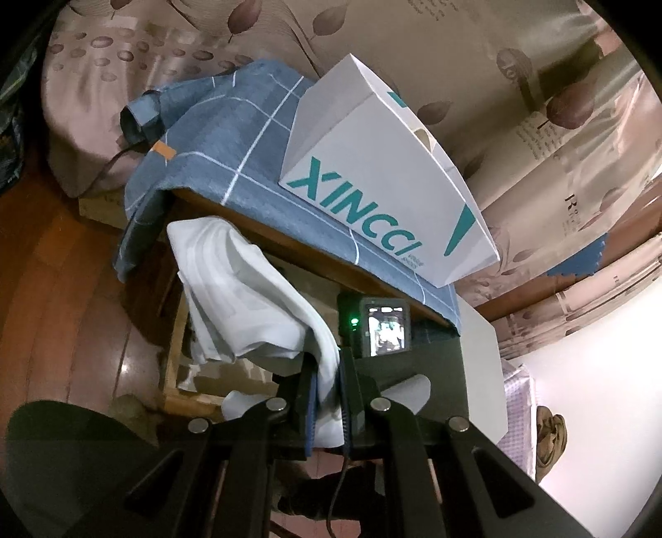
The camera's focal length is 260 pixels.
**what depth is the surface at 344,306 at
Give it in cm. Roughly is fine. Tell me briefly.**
I'd say 23 cm.

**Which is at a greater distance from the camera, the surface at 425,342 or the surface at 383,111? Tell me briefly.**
My answer is the surface at 425,342.

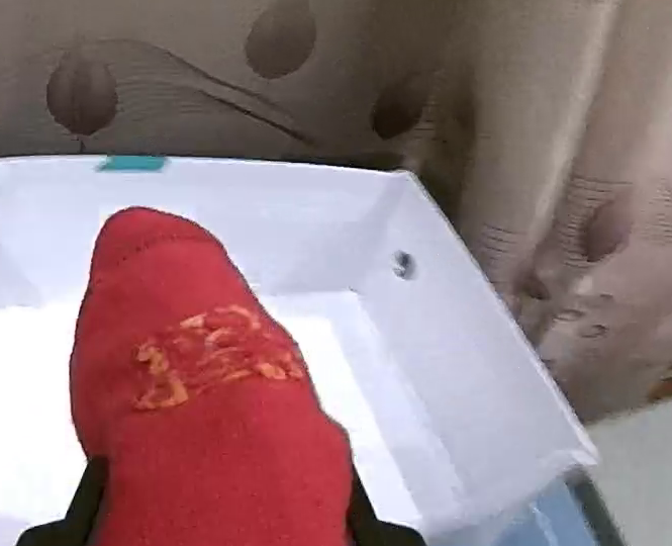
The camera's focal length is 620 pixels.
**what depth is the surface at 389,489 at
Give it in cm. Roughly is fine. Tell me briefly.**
I'd say 36 cm.

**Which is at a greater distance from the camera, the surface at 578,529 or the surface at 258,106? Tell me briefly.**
My answer is the surface at 258,106.

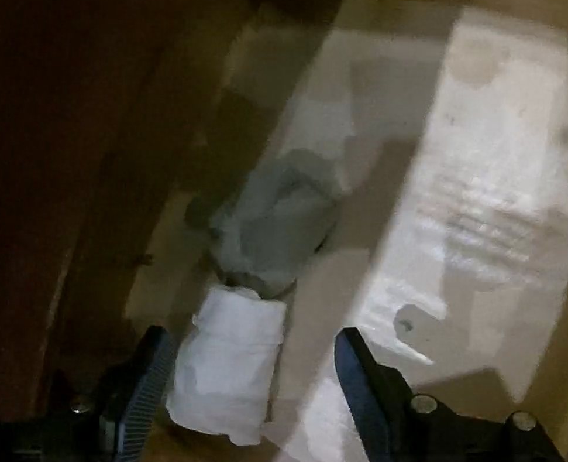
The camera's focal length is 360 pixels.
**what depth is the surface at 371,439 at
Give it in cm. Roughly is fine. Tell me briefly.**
I'd say 7 cm.

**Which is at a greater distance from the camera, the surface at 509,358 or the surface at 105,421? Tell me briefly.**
My answer is the surface at 509,358.

